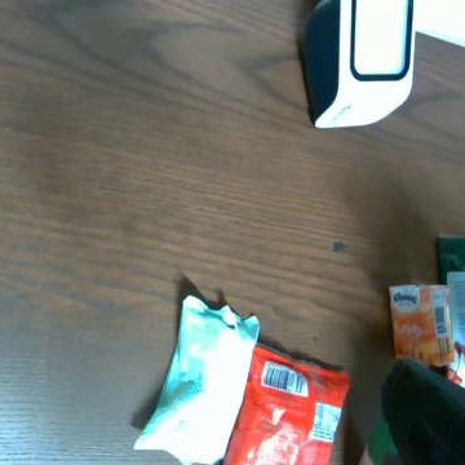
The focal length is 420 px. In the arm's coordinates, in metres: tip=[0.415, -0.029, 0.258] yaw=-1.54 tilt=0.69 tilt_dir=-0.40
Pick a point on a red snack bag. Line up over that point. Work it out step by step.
Red snack bag: at (295, 393)
Going straight down, the gripper lands at: (73, 322)
Offset right in the picture ≈ 0.186 m
Offset up in the picture ≈ -0.061 m
Picture right, in the arm's axes = (cos(yaw), sin(yaw)) = (cos(-1.54), sin(-1.54)) = (0.031, -1.000)
Picture up, in the arm's axes = (-sin(yaw), cos(yaw)) = (1.000, 0.031)
Move = offset right × picture right + offset up × picture up = 0.186 × (0.031, -1.000) + (-0.061) × (1.000, 0.031) = (-0.055, -0.188) m
Target = tip + move = (0.415, -0.029) + (-0.055, -0.188) = (0.360, -0.217) m
Length of the move = √((-0.055)² + (-0.188)²) = 0.196 m
Lined up to begin with (within 0.02 m)? 0.196 ≥ 0.02, so no
